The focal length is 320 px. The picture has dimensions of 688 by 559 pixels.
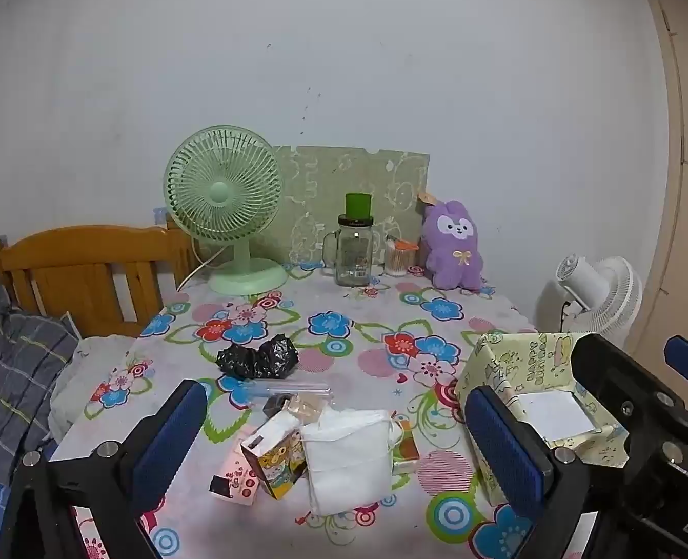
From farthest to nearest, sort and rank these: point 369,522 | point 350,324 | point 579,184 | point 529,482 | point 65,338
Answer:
point 579,184 > point 65,338 > point 350,324 > point 369,522 > point 529,482

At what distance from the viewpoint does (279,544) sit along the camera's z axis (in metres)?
0.18

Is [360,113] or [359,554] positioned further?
[360,113]

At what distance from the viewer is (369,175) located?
0.72 m

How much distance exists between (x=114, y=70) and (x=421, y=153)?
0.85 m

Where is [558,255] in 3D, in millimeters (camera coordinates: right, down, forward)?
(672, -84, 825)

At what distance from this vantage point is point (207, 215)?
1.627ft

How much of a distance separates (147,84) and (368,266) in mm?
721

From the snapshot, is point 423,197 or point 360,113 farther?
point 423,197

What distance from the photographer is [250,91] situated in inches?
24.20

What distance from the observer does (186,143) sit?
1.473 feet

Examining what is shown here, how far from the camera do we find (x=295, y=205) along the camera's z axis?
0.73 m

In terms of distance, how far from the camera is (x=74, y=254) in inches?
26.53

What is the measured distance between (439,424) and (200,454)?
26.0 centimetres

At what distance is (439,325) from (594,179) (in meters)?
0.79

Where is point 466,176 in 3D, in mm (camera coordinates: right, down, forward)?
(310, -263, 727)

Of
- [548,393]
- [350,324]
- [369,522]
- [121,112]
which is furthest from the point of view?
[121,112]

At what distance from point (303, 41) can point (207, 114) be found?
0.28m

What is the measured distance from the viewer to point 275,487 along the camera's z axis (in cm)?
21.9

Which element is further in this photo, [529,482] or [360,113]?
[360,113]

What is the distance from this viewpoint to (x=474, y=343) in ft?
1.55

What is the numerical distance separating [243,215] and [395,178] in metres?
0.38

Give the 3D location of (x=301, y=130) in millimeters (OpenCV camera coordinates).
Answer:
(-96, -344, 664)
